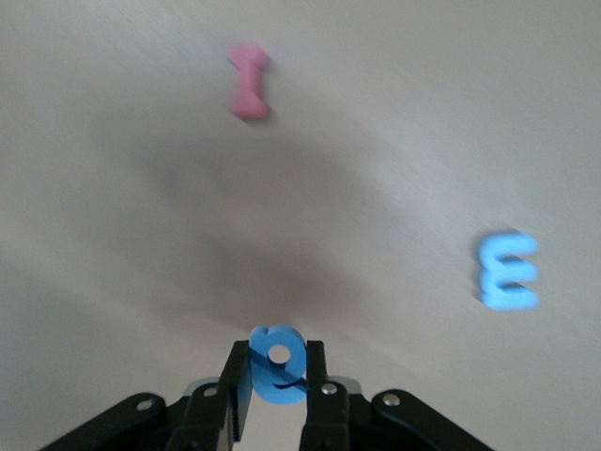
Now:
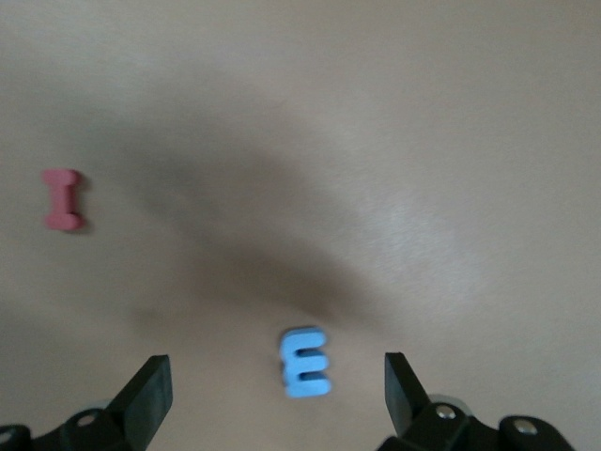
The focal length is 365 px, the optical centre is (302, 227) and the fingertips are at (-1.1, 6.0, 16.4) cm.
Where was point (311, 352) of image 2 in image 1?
[516, 261]
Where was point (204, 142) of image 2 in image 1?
out of view
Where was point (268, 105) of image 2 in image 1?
out of view
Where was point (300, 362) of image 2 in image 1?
[504, 271]
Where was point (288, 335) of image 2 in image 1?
[489, 239]
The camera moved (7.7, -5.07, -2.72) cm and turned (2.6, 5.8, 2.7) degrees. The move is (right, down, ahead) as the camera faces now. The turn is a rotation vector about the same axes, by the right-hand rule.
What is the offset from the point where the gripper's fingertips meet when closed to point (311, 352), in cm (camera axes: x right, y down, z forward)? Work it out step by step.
Same point in image 1: (516, 261)
Lens distortion: small
Without the rotation = (516, 261) rotated by (-2.6, -5.8, -2.7) degrees = (471, 267)
Parallax in x = 471 - 311 = 160 px
Pixels from centre = 471 - 302 = 169 px
Depth = (focal length * move right - pixels from centre * move ahead) / parallax = (365 * 7.7 - 169 * (-2.72)) / 160 = (2810.5 - (-459.68)) / 160 = 3270.18 / 160 = 20.4 cm
Right of the camera = (x - centre x) * depth / focal length = (311 - 302) * 20.4 / 365 = 0.5 cm
Down from the camera = (y - centre y) * depth / focal length = (352 - 227) * 20.4 / 365 = 7.0 cm
From the fingertips = (right, down, depth) - fingertips = (0.5, 7.0, 20.4) - (-1.1, 6.0, 16.4) = (1.6, 1.0, 4.0) cm
If I closed now, would that point be between the fingertips? no
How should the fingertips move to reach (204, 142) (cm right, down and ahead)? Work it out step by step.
Same point in image 1: out of view, so can't triangulate
Estimated depth ~ 19.4 cm
Right of the camera = (x - centre x) * depth / focal length = (204 - 302) * 19.4 / 365 = -5.2 cm
Down from the camera = (y - centre y) * depth / focal length = (142 - 227) * 19.4 / 365 = -4.5 cm
From the fingertips = (right, down, depth) - fingertips = (-5.2, -4.5, 19.4) - (-1.1, 6.0, 16.4) = (-4.1, -10.5, 3.0) cm
If I closed now, would that point be between the fingertips? no
